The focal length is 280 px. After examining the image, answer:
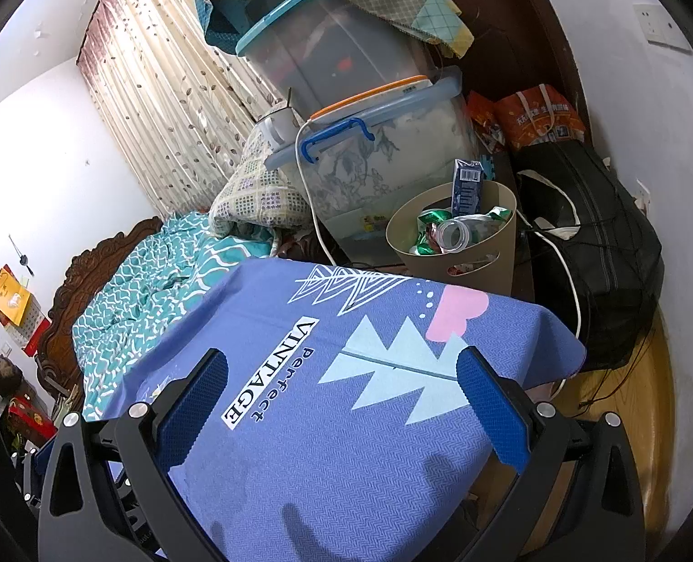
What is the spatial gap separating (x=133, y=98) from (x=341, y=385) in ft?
7.787

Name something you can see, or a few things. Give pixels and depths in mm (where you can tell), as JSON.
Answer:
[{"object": "black bag", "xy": [587, 257]}, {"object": "beige waste bin", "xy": [469, 261], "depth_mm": 340}, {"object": "clear plastic bottle", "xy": [456, 234]}, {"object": "blue carton", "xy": [467, 189], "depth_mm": 410}, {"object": "blue-cloth table", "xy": [342, 438], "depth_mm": 204}]

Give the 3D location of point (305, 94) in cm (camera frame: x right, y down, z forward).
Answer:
(-9.1, -41.9, 52.2)

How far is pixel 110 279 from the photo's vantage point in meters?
1.634

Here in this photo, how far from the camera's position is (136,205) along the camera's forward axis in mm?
1936

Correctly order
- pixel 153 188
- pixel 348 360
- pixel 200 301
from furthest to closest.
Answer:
1. pixel 153 188
2. pixel 200 301
3. pixel 348 360

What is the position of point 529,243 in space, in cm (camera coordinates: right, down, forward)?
(42.6, -8.6, 54.6)

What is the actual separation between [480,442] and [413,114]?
1.604 feet

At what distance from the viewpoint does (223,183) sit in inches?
63.44

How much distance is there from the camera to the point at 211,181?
1633mm

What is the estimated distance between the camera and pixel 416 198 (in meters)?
0.497

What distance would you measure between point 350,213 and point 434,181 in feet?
0.721

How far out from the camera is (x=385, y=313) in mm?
292

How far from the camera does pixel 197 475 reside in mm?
224

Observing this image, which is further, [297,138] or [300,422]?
[297,138]

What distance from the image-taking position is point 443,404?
186 millimetres

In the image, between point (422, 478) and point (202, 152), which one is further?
point (202, 152)

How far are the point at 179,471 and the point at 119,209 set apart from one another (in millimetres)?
2511
